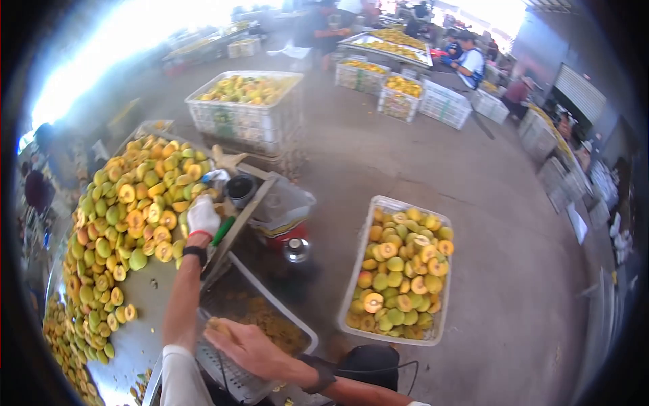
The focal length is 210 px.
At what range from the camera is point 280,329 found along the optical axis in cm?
73.1

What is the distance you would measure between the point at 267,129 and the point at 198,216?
499 mm

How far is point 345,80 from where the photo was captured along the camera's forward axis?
1880 mm

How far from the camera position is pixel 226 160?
650 mm

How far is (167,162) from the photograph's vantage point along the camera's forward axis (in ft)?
1.898

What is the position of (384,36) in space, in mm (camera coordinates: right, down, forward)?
(1107, -3425, 3103)

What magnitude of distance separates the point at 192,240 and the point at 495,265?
1964mm

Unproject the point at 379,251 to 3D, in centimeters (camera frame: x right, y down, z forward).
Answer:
(16.9, 16.2, 68.6)

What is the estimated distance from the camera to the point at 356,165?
1.455 metres

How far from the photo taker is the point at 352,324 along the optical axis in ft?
2.040

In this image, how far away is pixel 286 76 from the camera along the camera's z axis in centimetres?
88.7

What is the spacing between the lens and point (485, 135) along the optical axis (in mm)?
1618

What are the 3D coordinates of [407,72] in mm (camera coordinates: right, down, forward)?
(1011, -1731, 2188)

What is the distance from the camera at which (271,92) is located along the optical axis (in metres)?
0.820

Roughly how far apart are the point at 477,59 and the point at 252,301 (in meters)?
3.565

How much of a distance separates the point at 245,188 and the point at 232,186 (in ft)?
0.151
